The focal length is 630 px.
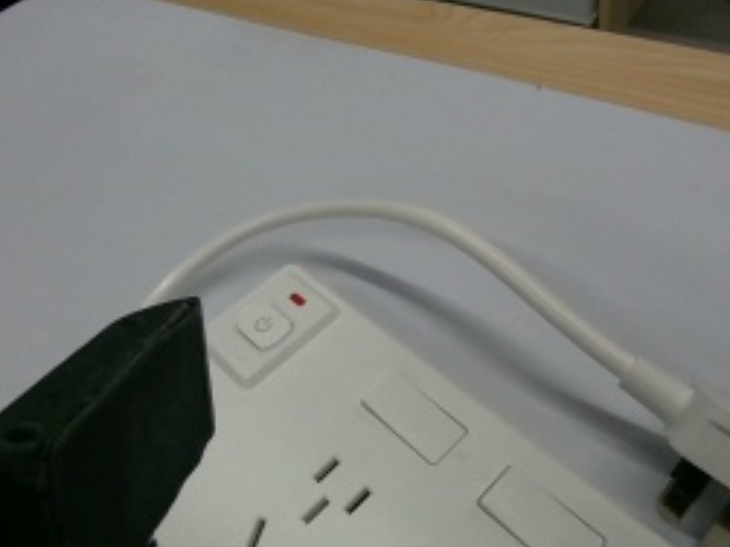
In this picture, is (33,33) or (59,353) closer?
(59,353)

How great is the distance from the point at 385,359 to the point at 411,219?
0.047m

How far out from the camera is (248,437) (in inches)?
7.12

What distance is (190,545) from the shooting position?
164 mm

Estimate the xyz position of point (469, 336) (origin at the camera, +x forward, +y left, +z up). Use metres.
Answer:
(0.219, -0.037, -0.022)

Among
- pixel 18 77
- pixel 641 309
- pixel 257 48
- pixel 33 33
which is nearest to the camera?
pixel 641 309

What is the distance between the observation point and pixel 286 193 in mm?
290

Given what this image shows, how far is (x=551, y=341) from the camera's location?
0.211 metres

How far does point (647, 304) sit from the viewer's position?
21.2 centimetres

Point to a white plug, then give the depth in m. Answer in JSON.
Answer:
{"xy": [728, 472], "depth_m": 0.140}

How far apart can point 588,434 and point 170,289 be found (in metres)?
0.160

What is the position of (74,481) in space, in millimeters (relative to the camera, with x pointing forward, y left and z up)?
(63, 28, -20)

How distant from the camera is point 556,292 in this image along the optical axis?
22.4 cm

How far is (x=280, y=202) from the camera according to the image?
11.29 inches

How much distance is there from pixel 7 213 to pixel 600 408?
11.21 inches

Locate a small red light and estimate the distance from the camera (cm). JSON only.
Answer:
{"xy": [298, 301], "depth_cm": 20.9}

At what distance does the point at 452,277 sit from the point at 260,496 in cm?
10.8

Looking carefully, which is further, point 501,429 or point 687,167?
point 687,167

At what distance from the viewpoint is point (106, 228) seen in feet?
0.980
